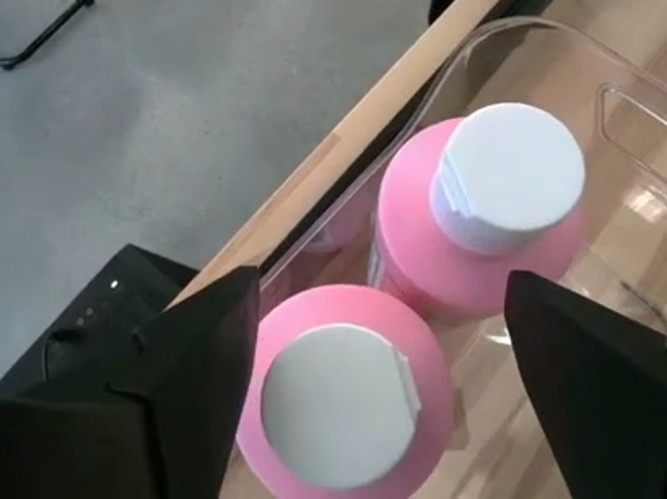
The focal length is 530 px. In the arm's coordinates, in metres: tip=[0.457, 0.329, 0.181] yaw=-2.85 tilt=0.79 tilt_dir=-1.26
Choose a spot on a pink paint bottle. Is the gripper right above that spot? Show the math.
Pink paint bottle: pixel (477, 220)
Going straight down, the gripper lands at: (384, 317)
Gap right in the image ≈ 0.017 m
Gap up in the image ≈ 0.011 m
Image right, in the arm's axes = (cos(yaw), sin(yaw)) = (cos(-2.85), sin(-2.85)) = (-0.958, -0.287)
Image up, in the arm's axes = (-sin(yaw), cos(yaw)) = (0.287, -0.958)
Move = gap right × image right + gap up × image up = 0.017 × (-0.958, -0.287) + 0.011 × (0.287, -0.958) = (-0.013, -0.015) m
Goal = tip + move = (0.457, 0.329) + (-0.013, -0.015) = (0.444, 0.314) m
Distance to move = √((-0.013)² + (-0.015)²) = 0.01985 m
Lined up (within 0.02 m)? 0.01985 < 0.02, so yes
